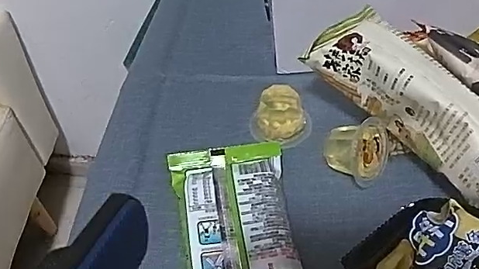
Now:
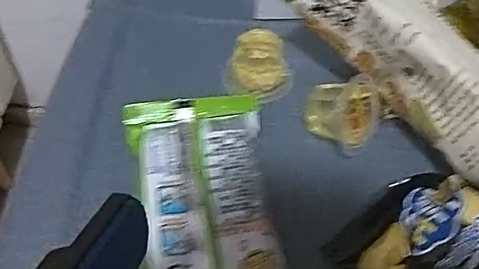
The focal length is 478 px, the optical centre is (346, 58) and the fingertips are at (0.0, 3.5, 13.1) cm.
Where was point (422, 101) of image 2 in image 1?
[424, 133]
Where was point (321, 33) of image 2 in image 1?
[334, 84]
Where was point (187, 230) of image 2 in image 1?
[223, 256]
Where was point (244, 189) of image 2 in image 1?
[271, 221]
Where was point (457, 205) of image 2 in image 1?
[452, 224]
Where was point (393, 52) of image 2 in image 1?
[394, 95]
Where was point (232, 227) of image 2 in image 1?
[261, 252]
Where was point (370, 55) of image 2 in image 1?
[377, 99]
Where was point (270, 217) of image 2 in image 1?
[293, 243]
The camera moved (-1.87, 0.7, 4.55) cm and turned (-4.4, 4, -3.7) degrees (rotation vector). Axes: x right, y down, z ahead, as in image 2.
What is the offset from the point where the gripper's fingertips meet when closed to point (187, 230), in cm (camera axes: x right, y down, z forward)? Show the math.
Same point in image 1: (223, 256)
Lens distortion: too large to triangulate
Depth by eye ≈ 21.1 cm
Right of the camera ≈ -7.7 cm
Down from the camera ≈ 8.3 cm
From the fingertips = (right, down, depth) - fingertips = (-7.7, 8.3, 21.1) - (0.0, 3.5, 13.1) = (-7.7, 4.8, 8.0) cm
Would closing now pinch that exact spot? no
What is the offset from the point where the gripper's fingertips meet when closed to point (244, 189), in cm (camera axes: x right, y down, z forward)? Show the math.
Same point in image 1: (271, 221)
Lens distortion: small
Corrected for the turn = (271, 221) rotated by (4.4, -4, 3.7) degrees = (229, 177)
Disparity in x = 229 - 244 = -15 px
Pixels from centre = 229 - 346 = -117 px
Depth = (focal length × move right - pixels from centre × move ahead) / disparity = (478 × (-1.87) - (-117) × 4.55) / (-15) = (-893.86 - (-532.35)) / (-15) = -361.51 / (-15) = 24.1 cm
Right of the camera ≈ -5.4 cm
Down from the camera ≈ 6.9 cm
From the fingertips = (right, down, depth) - fingertips = (-5.4, 6.9, 24.1) - (0.0, 3.5, 13.1) = (-5.4, 3.4, 11.0) cm
Would closing now pinch that exact spot? no
